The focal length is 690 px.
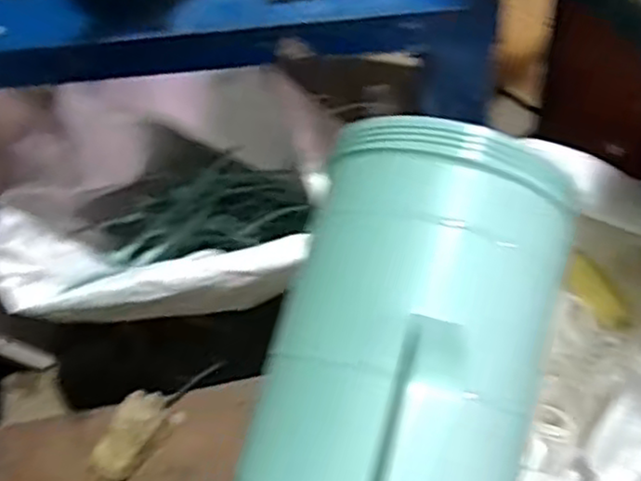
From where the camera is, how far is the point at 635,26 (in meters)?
0.679

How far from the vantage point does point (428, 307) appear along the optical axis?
36.5 cm

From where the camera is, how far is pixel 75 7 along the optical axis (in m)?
0.625

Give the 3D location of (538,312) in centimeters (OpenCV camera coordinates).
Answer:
(12.2, 4.0, 36.7)

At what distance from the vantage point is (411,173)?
376mm

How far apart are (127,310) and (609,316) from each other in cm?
52.7

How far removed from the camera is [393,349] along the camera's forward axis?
0.364 metres

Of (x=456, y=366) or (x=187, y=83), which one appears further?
(x=187, y=83)

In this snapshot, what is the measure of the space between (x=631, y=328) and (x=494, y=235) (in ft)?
1.263

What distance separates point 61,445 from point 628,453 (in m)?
0.784

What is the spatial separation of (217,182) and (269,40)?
0.390m

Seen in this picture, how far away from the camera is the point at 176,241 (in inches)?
36.85

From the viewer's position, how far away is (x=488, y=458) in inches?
14.08

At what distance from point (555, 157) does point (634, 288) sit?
0.159 metres

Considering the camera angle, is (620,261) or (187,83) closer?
(620,261)

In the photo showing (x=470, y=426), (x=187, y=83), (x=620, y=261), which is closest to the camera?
(x=470, y=426)

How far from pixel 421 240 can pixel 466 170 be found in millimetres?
46

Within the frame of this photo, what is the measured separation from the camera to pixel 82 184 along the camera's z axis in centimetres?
89.8

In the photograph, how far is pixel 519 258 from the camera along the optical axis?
1.205 feet

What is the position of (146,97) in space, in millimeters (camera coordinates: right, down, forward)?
(-192, -162, 849)

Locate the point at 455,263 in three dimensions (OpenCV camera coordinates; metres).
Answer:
(0.074, 0.013, 0.364)

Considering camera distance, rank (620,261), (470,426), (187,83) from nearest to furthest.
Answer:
(470,426)
(620,261)
(187,83)
